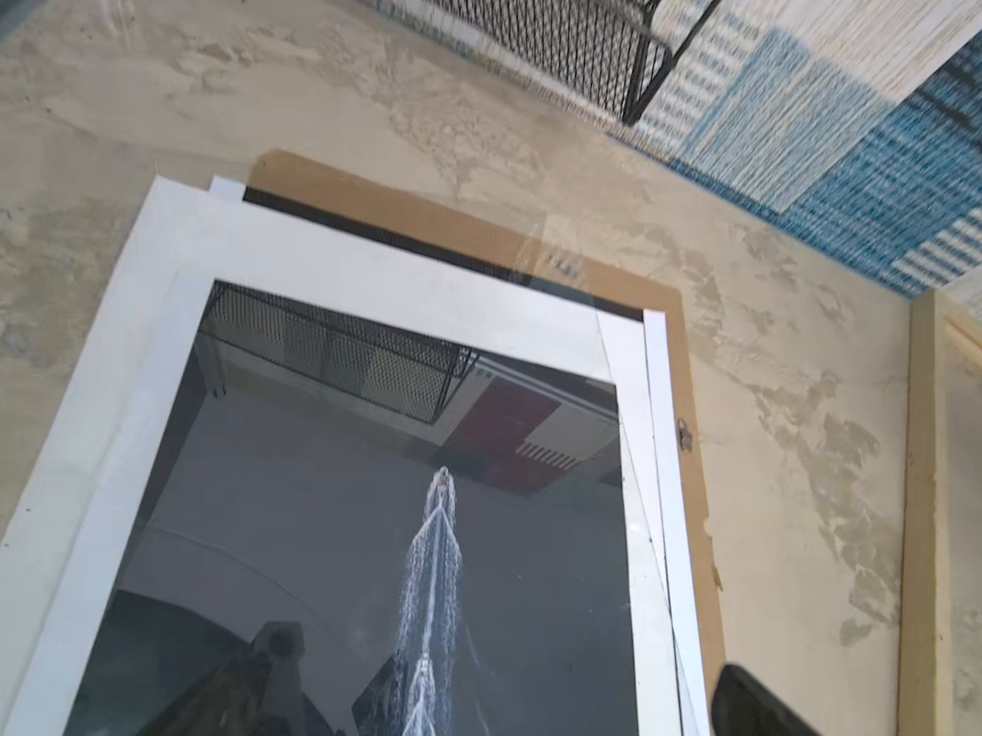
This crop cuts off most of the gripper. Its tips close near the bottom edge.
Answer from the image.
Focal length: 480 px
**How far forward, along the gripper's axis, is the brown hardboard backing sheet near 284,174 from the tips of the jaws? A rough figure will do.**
26 centimetres

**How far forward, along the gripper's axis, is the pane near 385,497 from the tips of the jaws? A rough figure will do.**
13 centimetres

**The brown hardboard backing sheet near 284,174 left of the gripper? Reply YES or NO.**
YES

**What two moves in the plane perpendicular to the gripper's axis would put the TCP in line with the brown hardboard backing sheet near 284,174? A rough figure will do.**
left: 11 centimetres, up: 8 centimetres

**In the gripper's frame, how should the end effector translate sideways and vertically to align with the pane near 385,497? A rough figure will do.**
left: 4 centimetres, down: 5 centimetres

